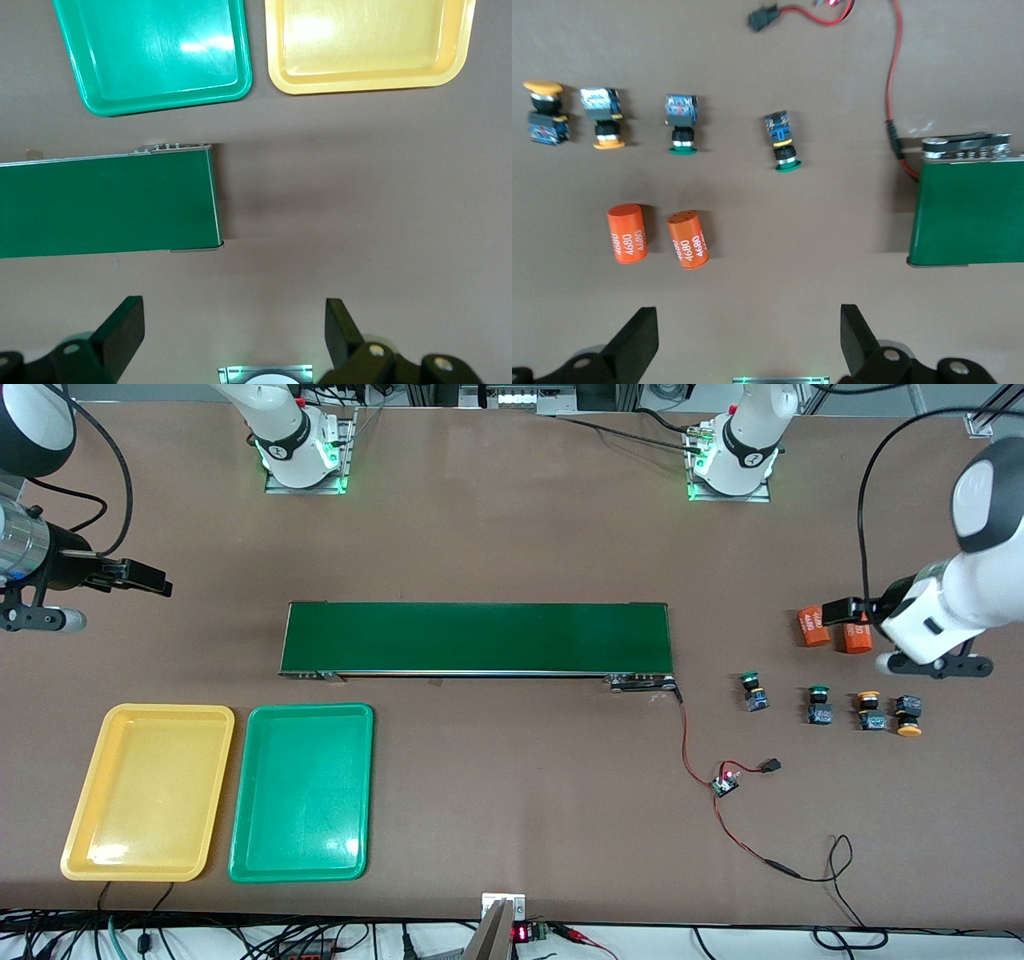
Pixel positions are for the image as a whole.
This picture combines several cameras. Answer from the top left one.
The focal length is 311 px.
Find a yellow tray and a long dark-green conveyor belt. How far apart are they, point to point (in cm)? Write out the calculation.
Yellow tray: at (367, 40), depth: about 43.0 cm
Long dark-green conveyor belt: at (104, 204), depth: about 45.3 cm
Offset across the image: about 44.5 cm
Depth offset = 45.3 - 43.0 = 2.3 cm
Straight-line distance = sqrt(offset across the image^2 + depth offset^2) = sqrt(44.5^2 + 2.3^2) = 44.6 cm
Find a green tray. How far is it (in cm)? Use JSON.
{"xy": [157, 51], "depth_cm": 44.6}
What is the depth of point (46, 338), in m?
0.641
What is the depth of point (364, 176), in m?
0.497
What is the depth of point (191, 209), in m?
0.453
